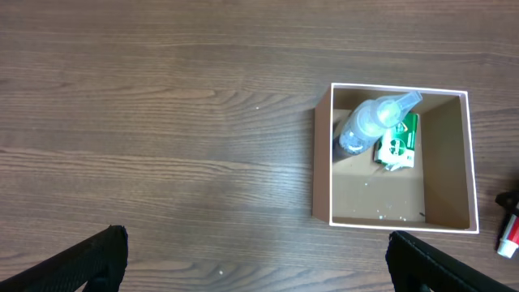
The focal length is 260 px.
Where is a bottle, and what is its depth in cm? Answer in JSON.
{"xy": [379, 113], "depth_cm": 28.7}
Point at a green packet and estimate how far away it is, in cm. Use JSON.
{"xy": [395, 144], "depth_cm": 41.0}
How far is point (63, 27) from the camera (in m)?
0.48
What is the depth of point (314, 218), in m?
0.42
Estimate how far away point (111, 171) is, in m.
0.43
